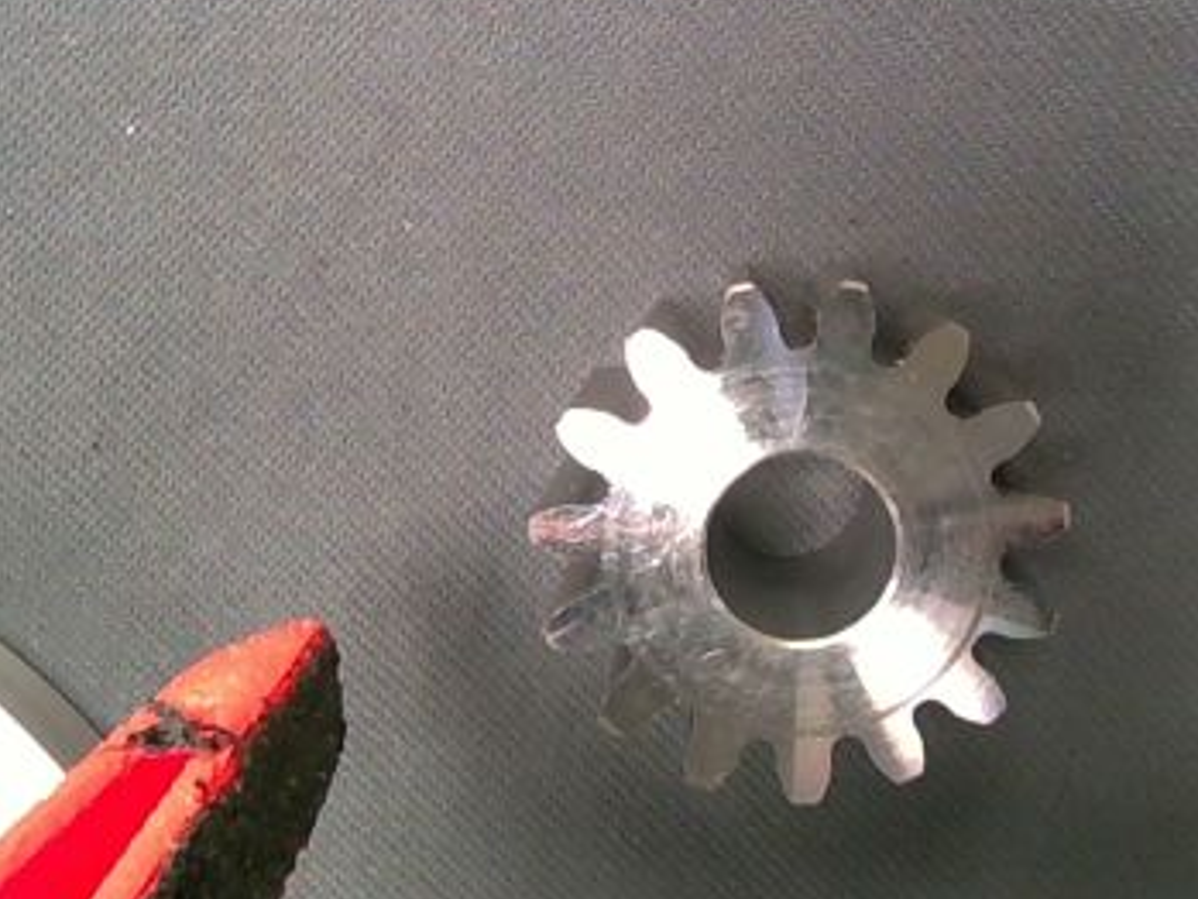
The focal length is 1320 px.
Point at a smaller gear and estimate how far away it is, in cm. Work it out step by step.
Position in the image: (780, 399)
Edge pixels: (762, 737), (837, 287)
Span in the image = √((837 − 762)² + (737 − 287)²) = 456 px
True span ≈ 3.7 cm
Distance = focal length × true span ÷ span in the image = 1320 × 3.7 ÷ 456 = 10.7 cm
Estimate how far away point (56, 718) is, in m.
0.126
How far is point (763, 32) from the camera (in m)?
0.124
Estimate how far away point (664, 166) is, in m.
0.125
